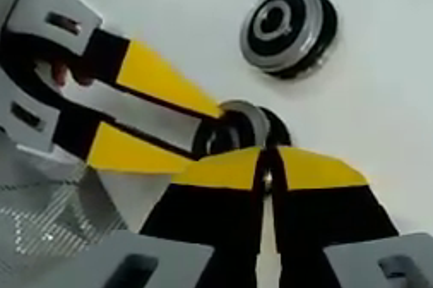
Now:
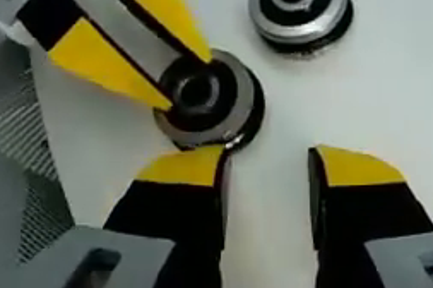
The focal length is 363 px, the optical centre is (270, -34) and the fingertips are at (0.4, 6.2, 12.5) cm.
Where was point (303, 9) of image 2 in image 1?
[284, 32]
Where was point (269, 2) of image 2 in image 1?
[255, 39]
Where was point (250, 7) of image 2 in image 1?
[243, 51]
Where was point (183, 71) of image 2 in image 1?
[207, 133]
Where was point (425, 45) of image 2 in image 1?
[411, 13]
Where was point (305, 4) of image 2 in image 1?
[284, 26]
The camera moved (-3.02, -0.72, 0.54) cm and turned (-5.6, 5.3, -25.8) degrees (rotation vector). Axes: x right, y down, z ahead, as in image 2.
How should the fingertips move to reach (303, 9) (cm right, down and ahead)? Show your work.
Same point in image 1: (284, 32)
Lens distortion: small
With the camera's turn undone = (284, 32) rotated by (5.6, -5.3, 25.8) degrees = (229, -11)
Parallax in x = 229 - 303 = -74 px
Pixels from centre = 229 - 270 = -41 px
Depth = (focal length · move right - pixels from centre · move ahead) / parallax = (363 · (-3.02) - (-41) · 0.54) / (-74) = (-1096.26 - (-22.14)) / (-74) = -1074.12 / (-74) = 14.5 cm
Right of the camera = (x - centre x) · depth / focal length = (303 - 270) · 14.5 / 363 = 1.3 cm
Down from the camera = (y - centre y) · depth / focal length = (9 - (-34)) · 14.5 / 363 = 1.7 cm
Offset = (right, down, depth) - fingertips = (1.3, 1.7, 14.5) - (0.4, 6.2, 12.5) = (0.9, -4.5, 2.0) cm
Between the fingers? no
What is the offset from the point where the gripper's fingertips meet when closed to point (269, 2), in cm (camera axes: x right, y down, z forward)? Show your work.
Same point in image 1: (255, 39)
Lens distortion: small
With the camera's turn undone = (255, 39) rotated by (5.6, -5.3, 25.8) degrees = (200, -17)
Parallax in x = 200 - 269 = -69 px
Pixels from centre = 200 - 270 = -70 px
Depth = (focal length · move right - pixels from centre · move ahead) / parallax = (363 · (-3.02) - (-70) · 0.54) / (-69) = (-1096.26 - (-37.8)) / (-69) = -1058.46 / (-69) = 15.3 cm
Right of the camera = (x - centre x) · depth / focal length = (269 - 270) · 15.3 / 363 = 0.0 cm
Down from the camera = (y - centre y) · depth / focal length = (2 - (-34)) · 15.3 / 363 = 1.5 cm
Offset = (right, down, depth) - fingertips = (0.0, 1.5, 15.3) - (0.4, 6.2, 12.5) = (-0.4, -4.7, 2.8) cm
Between the fingers? no
